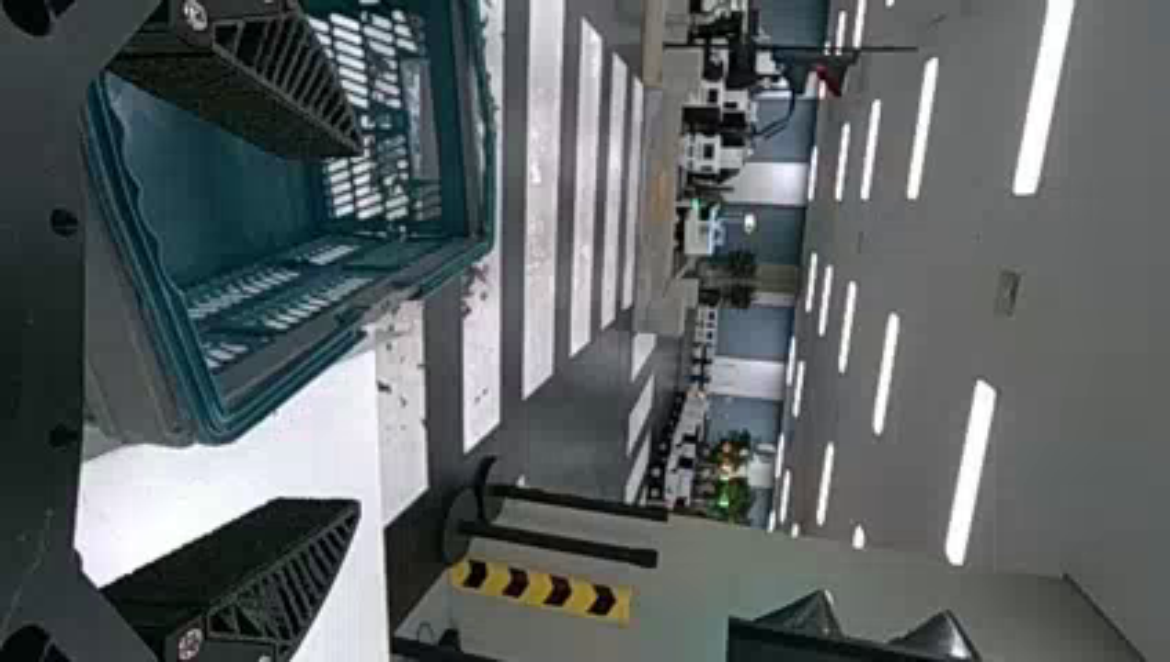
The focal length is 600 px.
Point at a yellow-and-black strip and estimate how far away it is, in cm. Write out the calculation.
Pixel: (569, 597)
Edges: (450, 573), (629, 607)
Size in the image = sqrt((629 - 450)^2 + (607 - 573)^2) = 182 px
Real size ≈ 79.1 cm
Distance = focal length * real size / size in the image = 600 * 79.1 / 182 = 260.8 cm
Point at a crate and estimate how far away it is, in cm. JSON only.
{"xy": [258, 252], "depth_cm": 44.6}
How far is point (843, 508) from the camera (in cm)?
724.6
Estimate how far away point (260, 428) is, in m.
0.47
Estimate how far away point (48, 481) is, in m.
0.12
